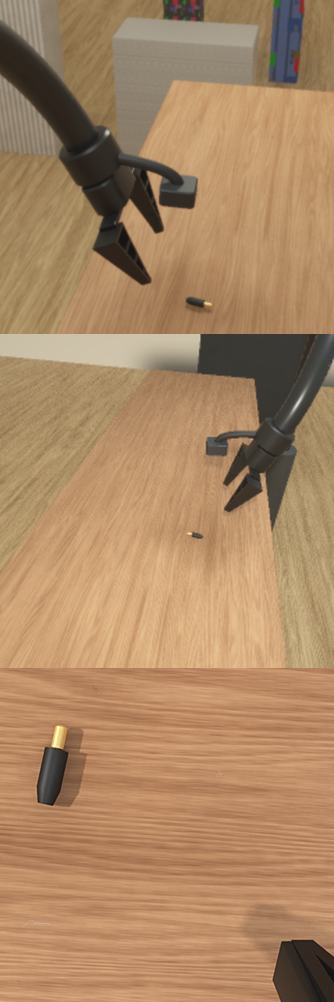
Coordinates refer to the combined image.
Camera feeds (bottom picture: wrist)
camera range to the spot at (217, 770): 19.7 cm
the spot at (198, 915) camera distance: 19.9 cm
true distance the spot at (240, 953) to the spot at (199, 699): 12.0 cm
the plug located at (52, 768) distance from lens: 18.1 cm
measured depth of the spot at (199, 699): 19.5 cm
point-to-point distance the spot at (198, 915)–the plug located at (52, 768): 9.5 cm
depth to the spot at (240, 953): 20.2 cm
